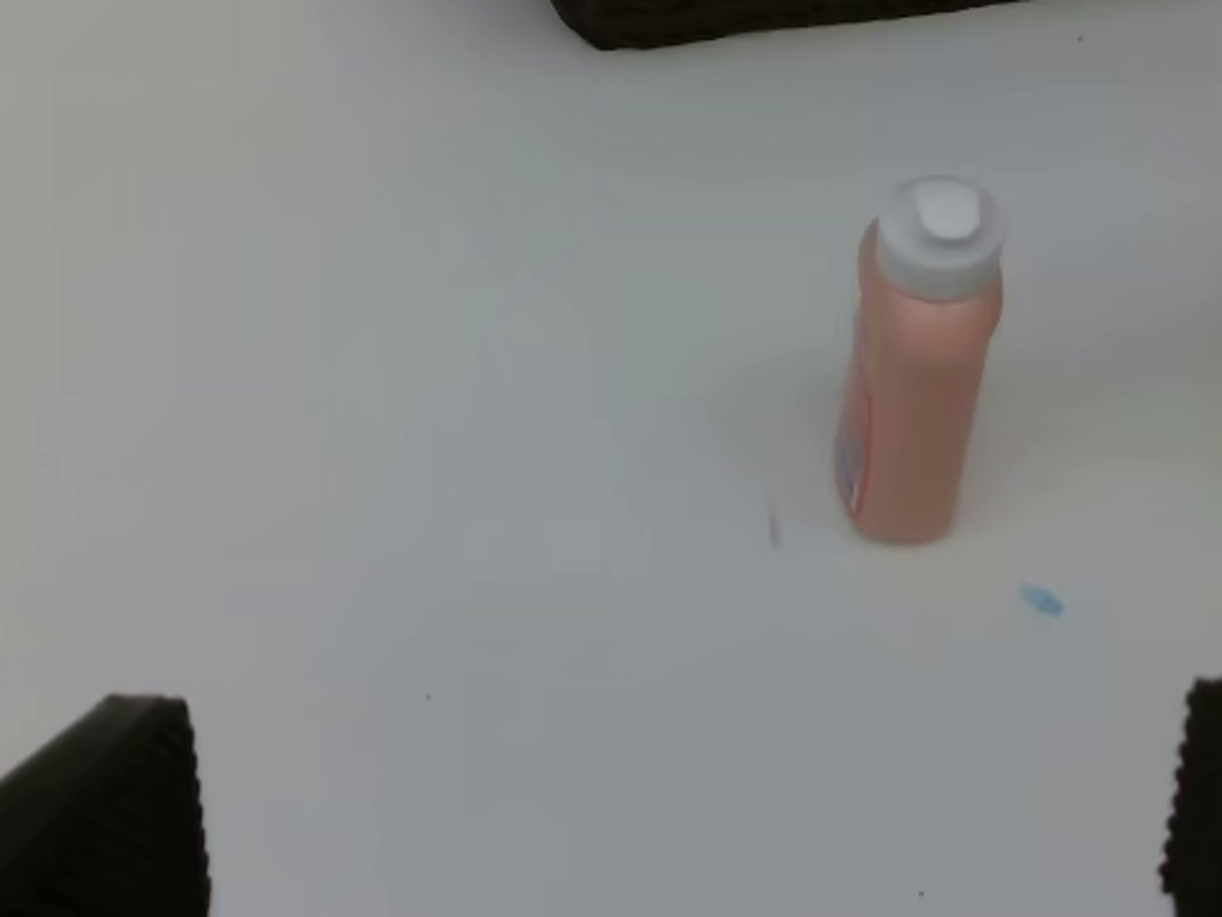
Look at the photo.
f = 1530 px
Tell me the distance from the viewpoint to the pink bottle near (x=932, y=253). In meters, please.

0.340m

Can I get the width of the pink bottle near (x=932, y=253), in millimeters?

31mm

